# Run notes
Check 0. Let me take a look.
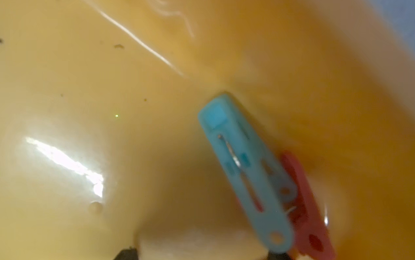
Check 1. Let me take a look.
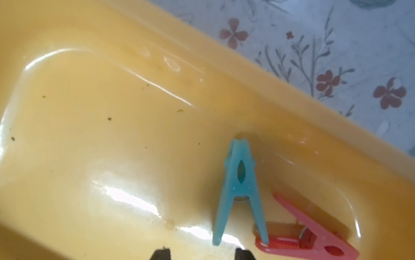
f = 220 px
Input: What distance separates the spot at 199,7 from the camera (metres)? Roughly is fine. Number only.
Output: 0.12
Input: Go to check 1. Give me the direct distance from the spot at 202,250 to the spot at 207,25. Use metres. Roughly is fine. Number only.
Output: 0.12
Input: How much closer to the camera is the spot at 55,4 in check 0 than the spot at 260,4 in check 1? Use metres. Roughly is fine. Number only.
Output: 0.05
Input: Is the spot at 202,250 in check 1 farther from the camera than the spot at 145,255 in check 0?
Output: Yes.
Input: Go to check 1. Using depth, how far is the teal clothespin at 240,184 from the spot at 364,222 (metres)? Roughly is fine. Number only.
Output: 0.08
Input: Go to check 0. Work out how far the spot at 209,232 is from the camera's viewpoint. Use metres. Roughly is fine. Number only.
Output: 0.10
